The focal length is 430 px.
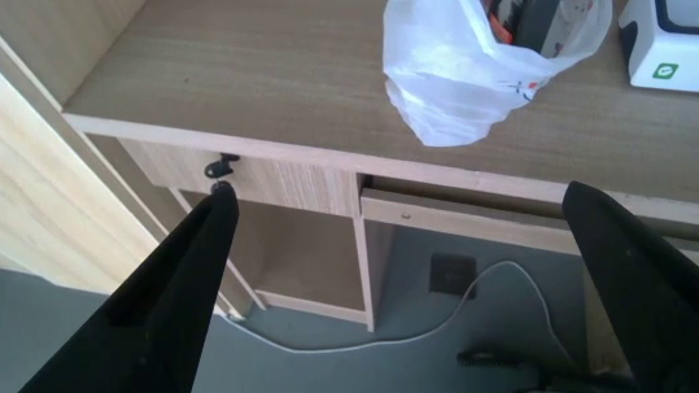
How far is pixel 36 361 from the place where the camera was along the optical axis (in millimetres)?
1066

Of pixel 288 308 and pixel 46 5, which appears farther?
pixel 288 308

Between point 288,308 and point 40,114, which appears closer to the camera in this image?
point 40,114

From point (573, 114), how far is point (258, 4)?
0.403 m

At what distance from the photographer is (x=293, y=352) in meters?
0.997

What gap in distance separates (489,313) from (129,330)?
1039 millimetres

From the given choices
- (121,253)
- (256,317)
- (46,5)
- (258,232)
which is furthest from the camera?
(256,317)

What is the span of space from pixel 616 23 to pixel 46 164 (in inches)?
28.13

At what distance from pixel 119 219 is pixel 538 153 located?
0.577 meters

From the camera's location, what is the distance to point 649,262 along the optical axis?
88 mm

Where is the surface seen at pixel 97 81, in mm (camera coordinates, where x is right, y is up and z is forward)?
(-286, 130, 487)

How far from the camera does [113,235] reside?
689 mm

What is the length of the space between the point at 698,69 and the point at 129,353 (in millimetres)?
530

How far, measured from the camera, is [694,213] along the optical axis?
1.209 feet

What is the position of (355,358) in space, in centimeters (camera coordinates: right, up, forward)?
(1.6, -38.6, 97.6)

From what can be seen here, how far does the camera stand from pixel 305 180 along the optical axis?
0.493 m

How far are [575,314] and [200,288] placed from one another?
1096 mm

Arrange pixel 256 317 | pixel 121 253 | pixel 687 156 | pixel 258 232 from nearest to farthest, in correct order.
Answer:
pixel 687 156, pixel 121 253, pixel 258 232, pixel 256 317

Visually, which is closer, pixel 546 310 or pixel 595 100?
pixel 595 100

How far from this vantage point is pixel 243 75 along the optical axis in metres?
0.479

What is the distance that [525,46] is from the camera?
0.421m

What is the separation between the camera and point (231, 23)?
53.3 cm

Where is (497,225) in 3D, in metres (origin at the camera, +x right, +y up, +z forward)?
(0.174, -0.034, 0.489)
